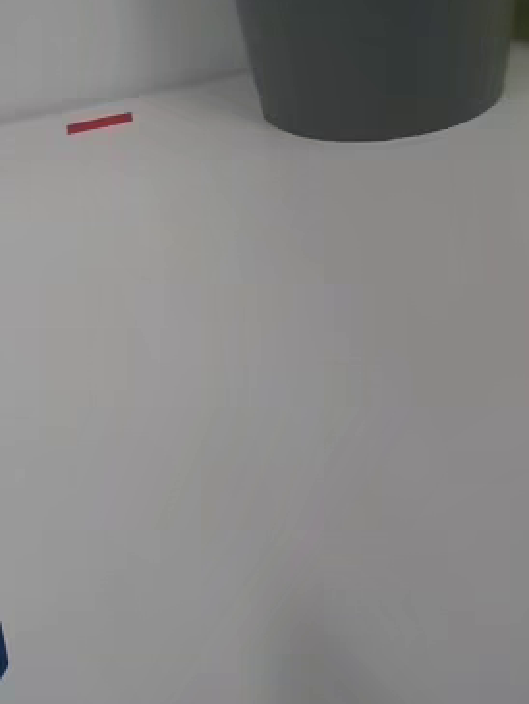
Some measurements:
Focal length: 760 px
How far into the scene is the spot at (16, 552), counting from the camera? Approximately 22.7 cm.
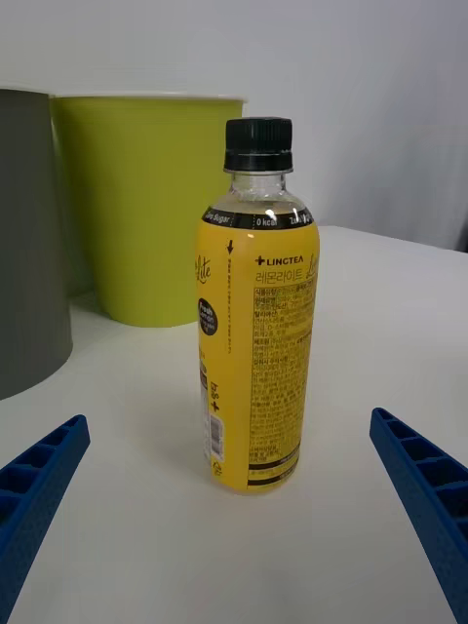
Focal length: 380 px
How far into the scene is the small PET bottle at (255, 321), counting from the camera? Approximately 18.0 cm.
